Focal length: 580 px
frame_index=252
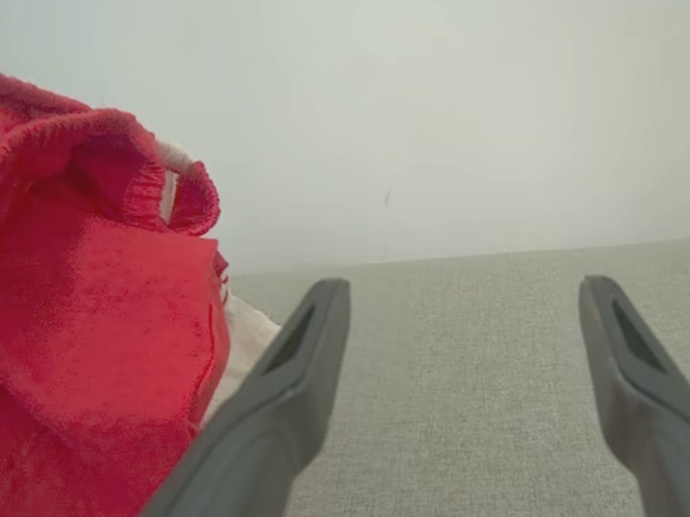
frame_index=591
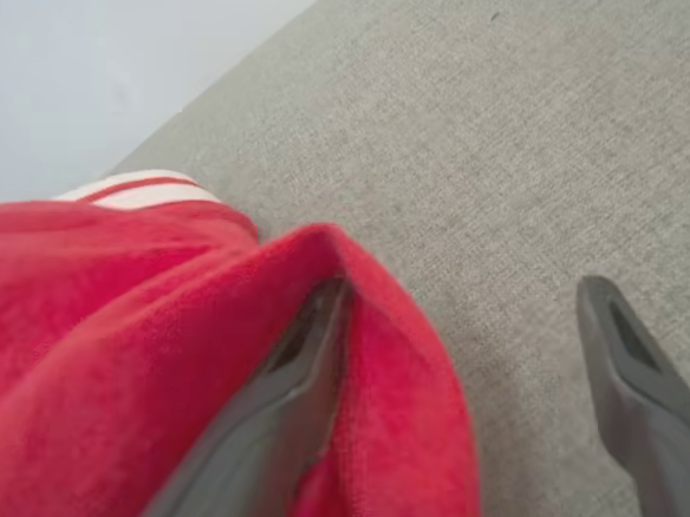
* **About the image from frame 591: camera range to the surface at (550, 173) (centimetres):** 12.9
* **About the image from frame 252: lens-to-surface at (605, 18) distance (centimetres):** 45.7
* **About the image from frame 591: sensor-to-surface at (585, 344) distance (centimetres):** 9.2
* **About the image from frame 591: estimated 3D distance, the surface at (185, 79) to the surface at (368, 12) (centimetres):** 29.6
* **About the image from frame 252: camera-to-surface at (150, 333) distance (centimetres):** 20.9
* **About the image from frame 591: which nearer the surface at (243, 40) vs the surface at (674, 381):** surface at (674, 381)
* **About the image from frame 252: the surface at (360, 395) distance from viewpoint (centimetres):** 30.2
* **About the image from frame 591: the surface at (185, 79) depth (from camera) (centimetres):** 51.6
